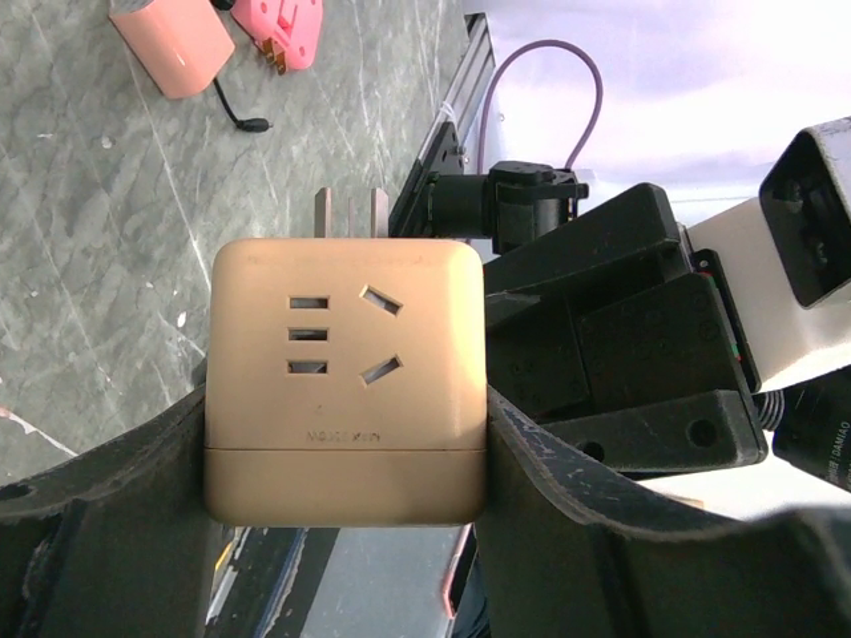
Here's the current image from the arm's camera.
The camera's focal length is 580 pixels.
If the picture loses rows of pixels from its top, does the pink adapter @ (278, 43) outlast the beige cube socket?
no

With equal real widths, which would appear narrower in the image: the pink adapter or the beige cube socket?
the pink adapter

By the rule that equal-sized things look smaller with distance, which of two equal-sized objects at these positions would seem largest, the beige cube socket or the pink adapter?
the beige cube socket

